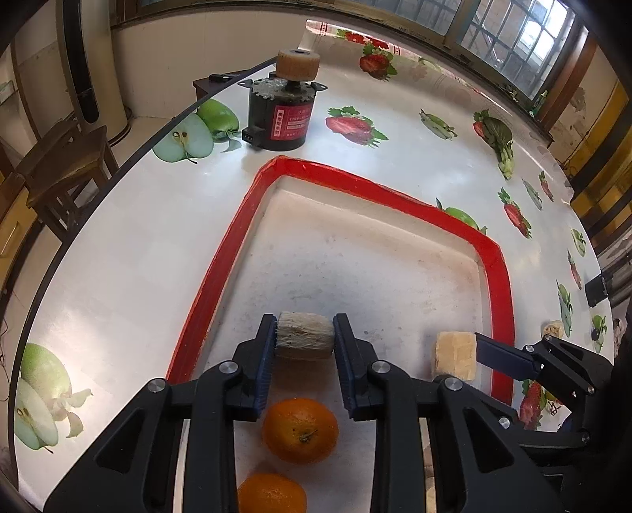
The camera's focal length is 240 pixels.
> Say which is more distant from the camera: point (268,367) or the red-rimmed tray at (496,276).
the red-rimmed tray at (496,276)
> does point (394,340) sit further than 0.3m away from the lens
no
> For this image, determine the depth of point (252,316). No need to be exact.
0.13m
> Point (292,324) is how far from the red-rimmed tray at (496,276)? No need to be exact.
0.18m
> What's the z-distance of point (292,324) from the camera? No need to be exact.
0.11m
> How far away does point (155,138) sit from the point where this was shot? No need to be exact.
0.16m
